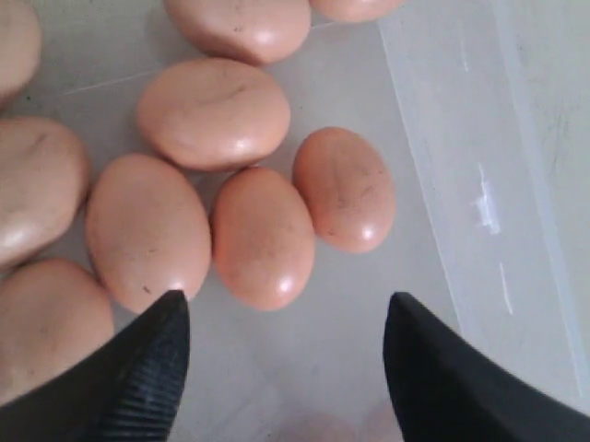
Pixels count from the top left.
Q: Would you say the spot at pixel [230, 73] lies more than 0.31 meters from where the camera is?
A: No.
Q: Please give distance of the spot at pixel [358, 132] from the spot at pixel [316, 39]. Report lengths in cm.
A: The distance is about 5.3 centimeters.
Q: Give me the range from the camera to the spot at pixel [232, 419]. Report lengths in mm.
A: Approximately 212 millimeters.
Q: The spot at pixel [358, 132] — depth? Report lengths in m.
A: The spot at pixel [358, 132] sits about 0.248 meters away.
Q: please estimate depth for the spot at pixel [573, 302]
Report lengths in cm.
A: That's 33.7 centimeters.
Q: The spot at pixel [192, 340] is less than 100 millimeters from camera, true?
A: No.
